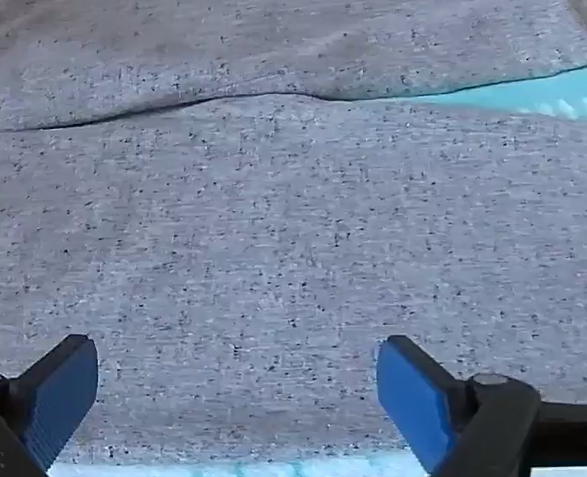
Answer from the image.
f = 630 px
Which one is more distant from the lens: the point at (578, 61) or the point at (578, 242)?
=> the point at (578, 61)
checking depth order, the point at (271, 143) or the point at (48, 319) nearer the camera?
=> the point at (48, 319)
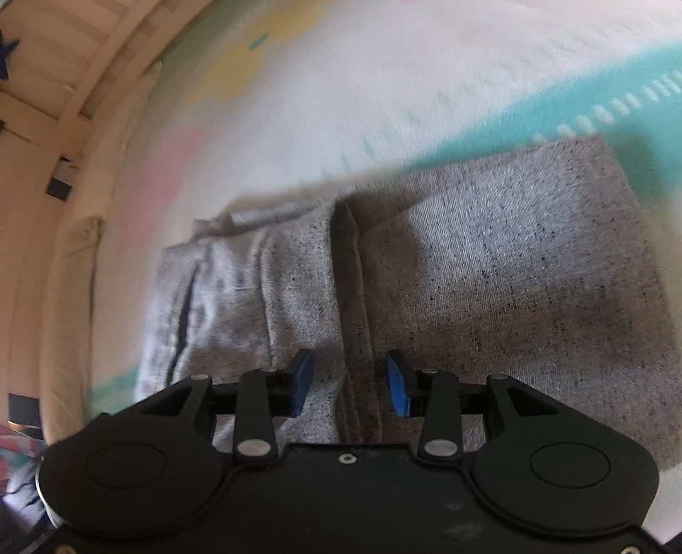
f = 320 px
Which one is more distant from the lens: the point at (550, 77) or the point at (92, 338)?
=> the point at (92, 338)
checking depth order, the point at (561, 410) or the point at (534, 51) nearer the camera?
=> the point at (561, 410)
